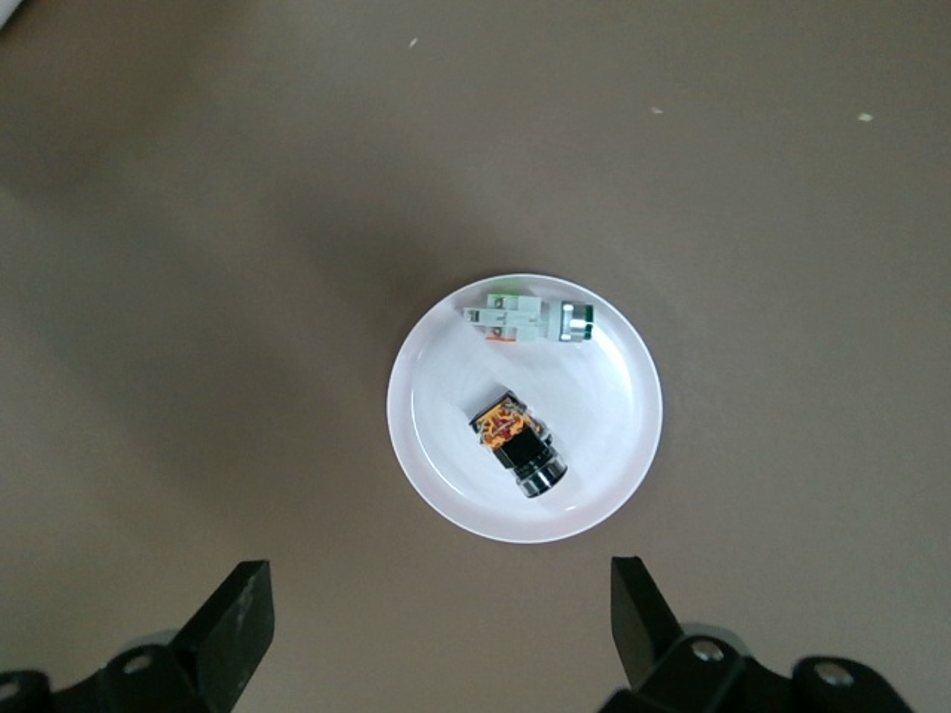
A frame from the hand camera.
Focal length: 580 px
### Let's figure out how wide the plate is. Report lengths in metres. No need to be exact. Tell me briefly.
I'd estimate 0.18 m.

